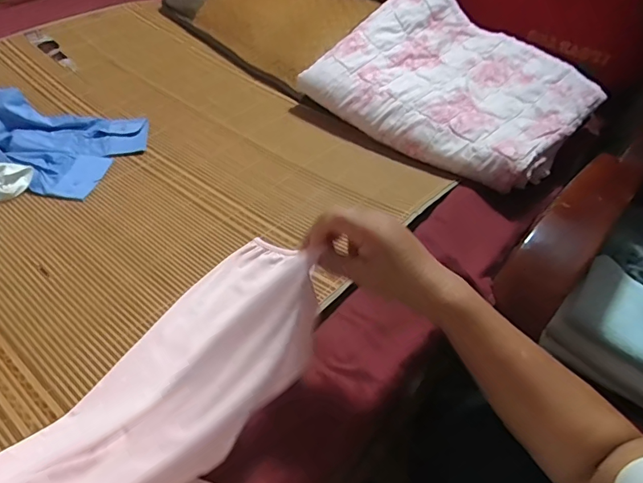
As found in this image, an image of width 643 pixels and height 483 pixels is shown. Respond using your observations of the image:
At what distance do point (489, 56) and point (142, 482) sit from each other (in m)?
0.897

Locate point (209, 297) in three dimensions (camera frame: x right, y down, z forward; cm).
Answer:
(-14.1, 7.0, 55.9)

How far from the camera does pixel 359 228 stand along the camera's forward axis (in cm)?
40.9

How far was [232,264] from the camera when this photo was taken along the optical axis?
60.8 centimetres

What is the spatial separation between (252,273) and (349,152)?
0.338 meters

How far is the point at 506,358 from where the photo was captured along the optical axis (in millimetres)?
409

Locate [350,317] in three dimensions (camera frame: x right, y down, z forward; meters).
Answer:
(0.035, 0.095, 0.568)

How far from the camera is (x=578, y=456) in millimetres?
389

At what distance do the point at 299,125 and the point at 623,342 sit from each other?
62.8cm

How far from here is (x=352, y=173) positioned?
0.770m

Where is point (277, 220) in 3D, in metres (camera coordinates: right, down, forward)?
(-0.068, -0.030, 0.689)

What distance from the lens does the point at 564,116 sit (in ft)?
2.604

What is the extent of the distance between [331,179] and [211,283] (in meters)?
0.283

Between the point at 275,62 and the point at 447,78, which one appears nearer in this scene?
the point at 447,78

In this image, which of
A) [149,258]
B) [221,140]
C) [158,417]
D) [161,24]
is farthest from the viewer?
[161,24]

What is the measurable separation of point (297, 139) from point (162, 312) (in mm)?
430

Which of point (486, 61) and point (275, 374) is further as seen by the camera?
point (486, 61)

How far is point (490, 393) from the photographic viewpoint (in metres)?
0.425

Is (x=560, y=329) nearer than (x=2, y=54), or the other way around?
(x=560, y=329)

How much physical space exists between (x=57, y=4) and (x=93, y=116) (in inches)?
23.62

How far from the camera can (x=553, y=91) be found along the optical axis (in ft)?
2.656

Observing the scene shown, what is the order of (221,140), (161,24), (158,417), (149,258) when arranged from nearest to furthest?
1. (158,417)
2. (149,258)
3. (221,140)
4. (161,24)

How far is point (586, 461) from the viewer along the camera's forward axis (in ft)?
1.269
